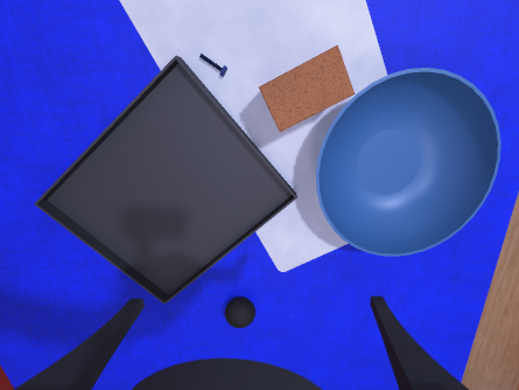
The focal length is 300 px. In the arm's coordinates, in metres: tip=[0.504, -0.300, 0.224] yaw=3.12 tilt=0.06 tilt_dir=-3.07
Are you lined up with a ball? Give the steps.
Ball: pixel (239, 312)
Going straight down, the gripper lands at: (266, 180)
Gap right in the image ~ -0.040 m
Gap up in the image ~ -0.158 m
Image right, in the arm's axes = (cos(yaw), sin(yaw)) = (cos(3.12), sin(3.12)) = (-1.000, 0.022)
Image up, in the arm's axes = (-sin(yaw), cos(yaw)) = (-0.022, -1.000)
Move = gap right * image right + gap up * image up = -0.040 * (-1.000, 0.022) + (-0.158) * (-0.022, -1.000) = (0.043, 0.157) m
Goal = tip + move = (0.504, -0.300) + (0.043, 0.157) = (0.547, -0.143) m
Distance to move = sqrt(0.043**2 + 0.157**2) = 0.163 m
Lined up (within 0.02 m)? 0.163 >= 0.02, so no
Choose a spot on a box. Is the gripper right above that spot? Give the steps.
Box: pixel (307, 89)
Going straight down, the gripper lands at: (266, 180)
Gap right in the image ~ 0.038 m
Gap up in the image ~ 0.092 m
Image right, in the arm's axes = (cos(yaw), sin(yaw)) = (cos(3.12), sin(3.12)) = (-1.000, 0.022)
Image up, in the arm's axes = (-sin(yaw), cos(yaw)) = (-0.022, -1.000)
Move = gap right * image right + gap up * image up = 0.038 * (-1.000, 0.022) + 0.092 * (-0.022, -1.000) = (-0.040, -0.091) m
Goal = tip + move = (0.504, -0.300) + (-0.040, -0.091) = (0.464, -0.391) m
Distance to move = sqrt((-0.040)**2 + (-0.091)**2) = 0.099 m
Lined up (within 0.02 m)? 0.099 >= 0.02, so no
